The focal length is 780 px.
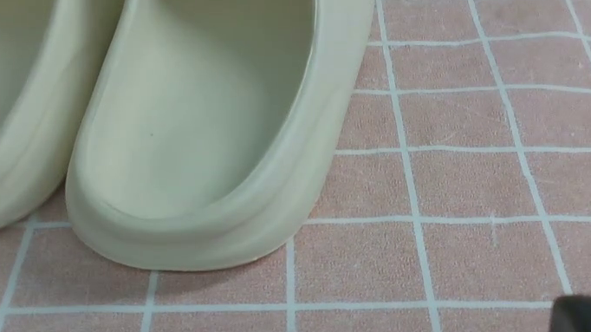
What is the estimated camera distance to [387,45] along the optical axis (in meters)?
0.385

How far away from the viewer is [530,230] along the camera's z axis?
0.977 ft

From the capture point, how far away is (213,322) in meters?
0.265

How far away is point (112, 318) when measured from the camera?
0.266 m

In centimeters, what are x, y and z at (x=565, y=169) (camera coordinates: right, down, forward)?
(11.0, 0.1, 32.2)

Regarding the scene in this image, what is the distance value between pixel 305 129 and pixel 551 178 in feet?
0.349

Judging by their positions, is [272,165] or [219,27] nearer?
[272,165]

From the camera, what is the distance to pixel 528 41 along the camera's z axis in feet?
1.276

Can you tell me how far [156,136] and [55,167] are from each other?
0.039 metres

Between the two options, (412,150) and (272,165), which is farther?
(412,150)

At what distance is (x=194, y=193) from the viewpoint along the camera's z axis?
0.285 metres

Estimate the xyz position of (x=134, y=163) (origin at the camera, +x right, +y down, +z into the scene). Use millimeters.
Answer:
(-60, -1, 292)

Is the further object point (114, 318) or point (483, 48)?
point (483, 48)

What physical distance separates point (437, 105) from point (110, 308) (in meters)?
0.170

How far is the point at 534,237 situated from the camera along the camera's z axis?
0.969 ft

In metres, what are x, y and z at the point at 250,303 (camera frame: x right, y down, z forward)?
(-0.015, 0.048, 0.271)

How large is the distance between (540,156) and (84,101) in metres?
0.188

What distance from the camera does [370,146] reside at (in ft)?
1.088

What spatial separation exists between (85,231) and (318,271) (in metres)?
0.083

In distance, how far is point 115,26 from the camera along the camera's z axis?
0.345m
